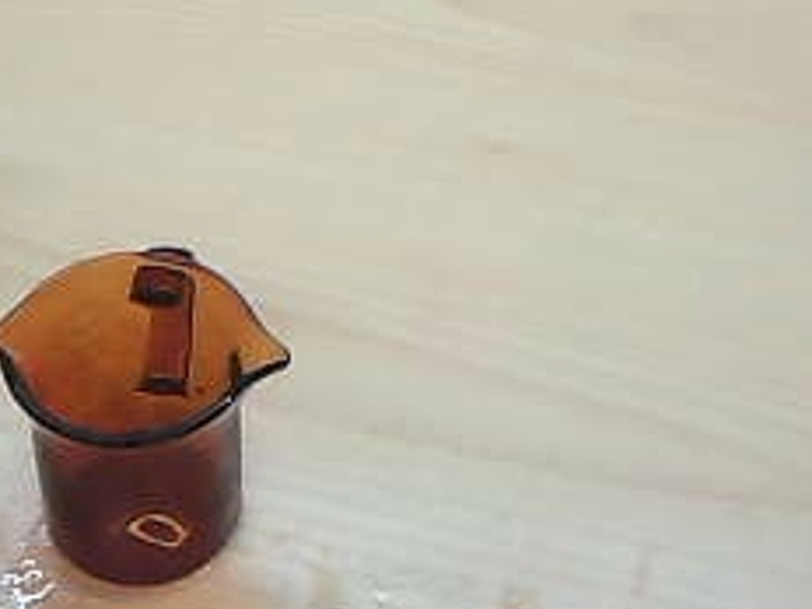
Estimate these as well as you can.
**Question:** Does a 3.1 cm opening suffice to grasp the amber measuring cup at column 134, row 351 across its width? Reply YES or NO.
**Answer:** NO

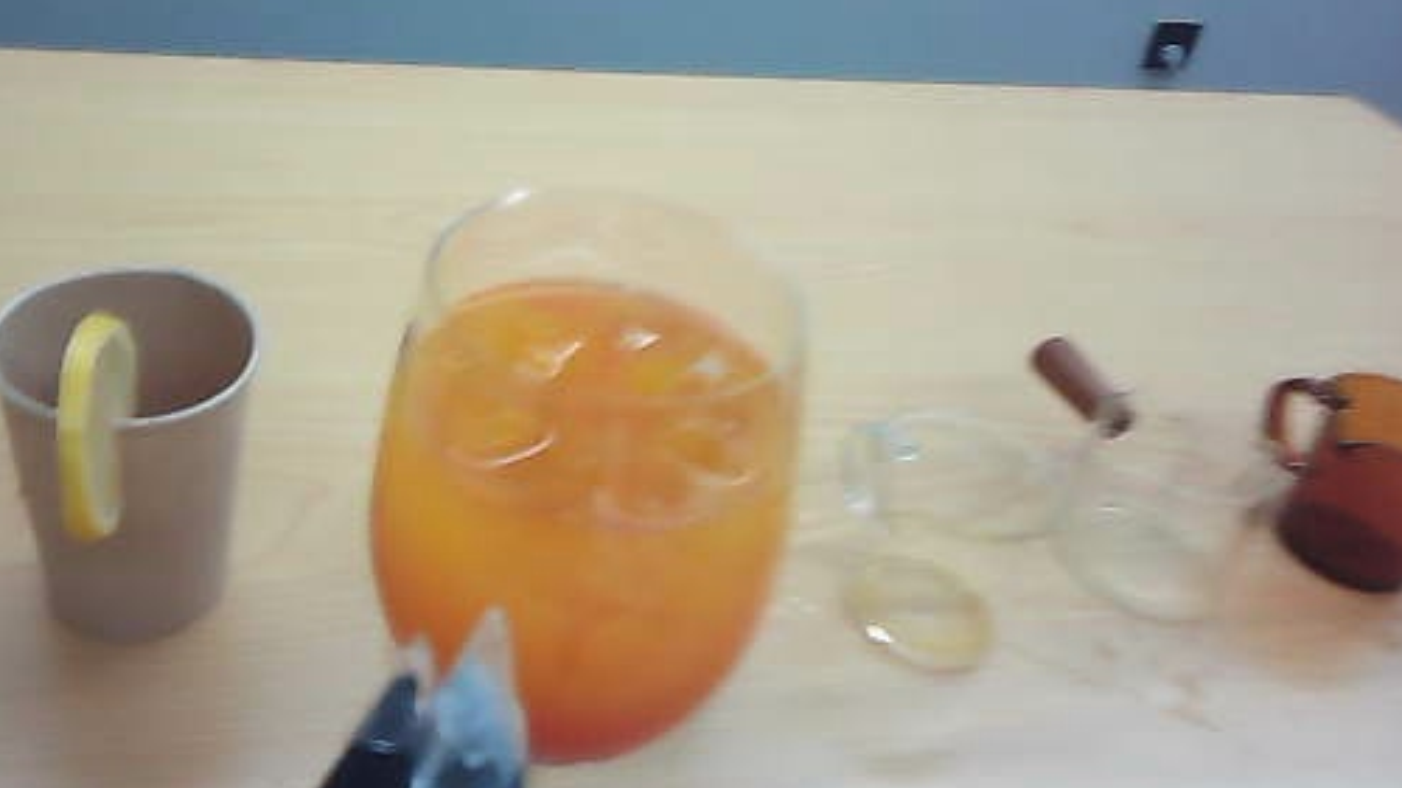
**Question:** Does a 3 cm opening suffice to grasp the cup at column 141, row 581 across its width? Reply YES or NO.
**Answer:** NO

